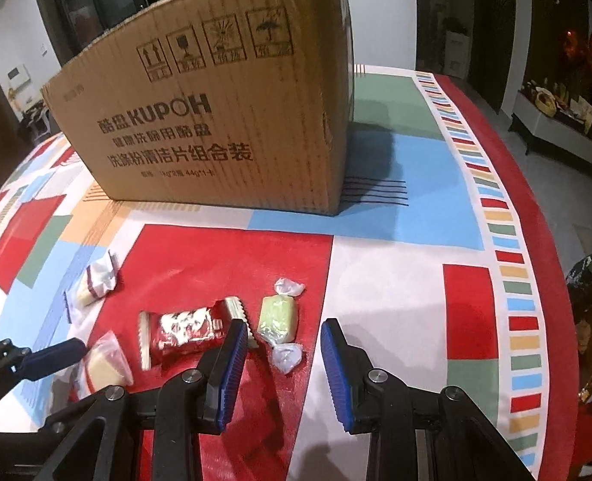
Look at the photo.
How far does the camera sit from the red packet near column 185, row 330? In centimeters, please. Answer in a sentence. In this image, the depth of the red packet near column 185, row 330 is roughly 12.1 centimetres.
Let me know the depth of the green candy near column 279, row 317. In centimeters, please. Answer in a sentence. The camera sees the green candy near column 279, row 317 at a depth of 13.0 centimetres.
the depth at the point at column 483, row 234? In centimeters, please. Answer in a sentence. Looking through the camera, the point at column 483, row 234 is about 15.5 centimetres away.
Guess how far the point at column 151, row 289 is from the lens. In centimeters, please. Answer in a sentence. From the look of it, the point at column 151, row 289 is 16.1 centimetres from the camera.
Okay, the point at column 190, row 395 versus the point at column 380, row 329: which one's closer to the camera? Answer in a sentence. When the point at column 190, row 395 and the point at column 380, row 329 are compared by distance to the camera, the closer is the point at column 190, row 395.
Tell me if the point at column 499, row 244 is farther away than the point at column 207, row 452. Yes.
